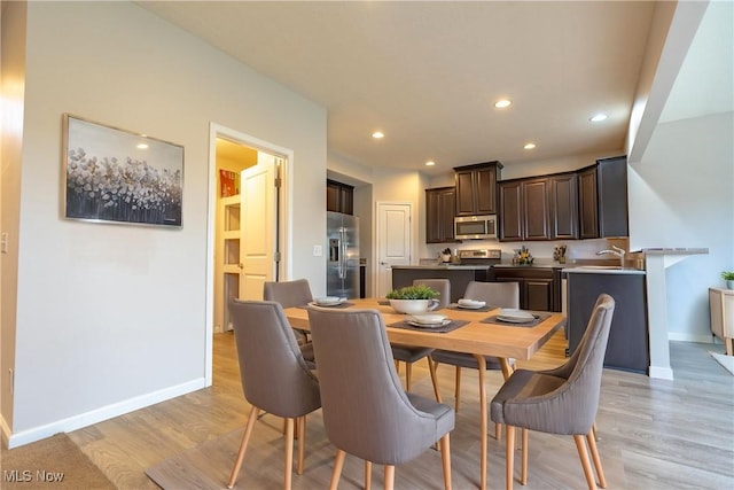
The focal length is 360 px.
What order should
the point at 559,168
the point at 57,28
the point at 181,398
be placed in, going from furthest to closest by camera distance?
the point at 559,168 > the point at 181,398 > the point at 57,28

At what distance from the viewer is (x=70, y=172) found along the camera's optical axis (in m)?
2.00

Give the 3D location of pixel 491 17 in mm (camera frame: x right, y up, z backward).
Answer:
(828, 1510, -2369)

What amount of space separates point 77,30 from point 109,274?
4.71 ft

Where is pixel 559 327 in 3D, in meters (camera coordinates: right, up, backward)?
(0.92, -0.39, -1.70)

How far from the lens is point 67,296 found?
6.55ft

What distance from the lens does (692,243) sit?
169 inches

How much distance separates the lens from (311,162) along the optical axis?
12.0 ft

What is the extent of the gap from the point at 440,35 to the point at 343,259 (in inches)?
136

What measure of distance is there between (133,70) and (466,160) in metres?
4.74

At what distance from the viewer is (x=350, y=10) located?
230 centimetres

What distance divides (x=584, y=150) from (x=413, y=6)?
4.33 m

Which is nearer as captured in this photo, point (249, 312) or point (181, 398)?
point (249, 312)

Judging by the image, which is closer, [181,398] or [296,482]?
[296,482]

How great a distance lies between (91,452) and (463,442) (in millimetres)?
1926

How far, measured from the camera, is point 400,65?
9.78 feet

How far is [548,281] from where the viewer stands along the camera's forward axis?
520 cm

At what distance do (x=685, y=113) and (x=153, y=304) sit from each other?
5.88 metres

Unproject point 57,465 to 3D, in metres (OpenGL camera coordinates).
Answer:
(-1.46, -1.04, -1.69)

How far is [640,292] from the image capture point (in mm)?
3092

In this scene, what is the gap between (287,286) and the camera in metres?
2.51

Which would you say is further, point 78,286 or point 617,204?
point 617,204

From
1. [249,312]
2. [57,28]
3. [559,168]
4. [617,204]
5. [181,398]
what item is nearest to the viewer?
[249,312]
